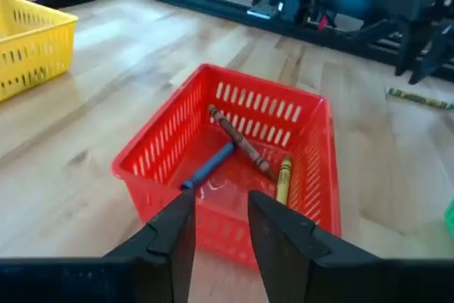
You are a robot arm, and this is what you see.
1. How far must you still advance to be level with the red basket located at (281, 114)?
around 13.8 cm
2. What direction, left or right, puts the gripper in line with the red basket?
right
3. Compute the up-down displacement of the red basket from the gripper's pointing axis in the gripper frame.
up by 0.7 cm
